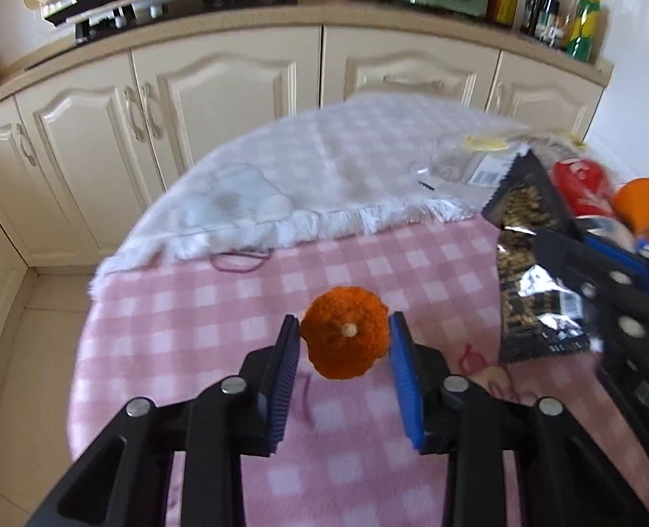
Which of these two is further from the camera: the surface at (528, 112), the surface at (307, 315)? surface at (528, 112)
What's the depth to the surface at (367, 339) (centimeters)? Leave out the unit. 12.2
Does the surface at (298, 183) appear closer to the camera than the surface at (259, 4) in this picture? yes
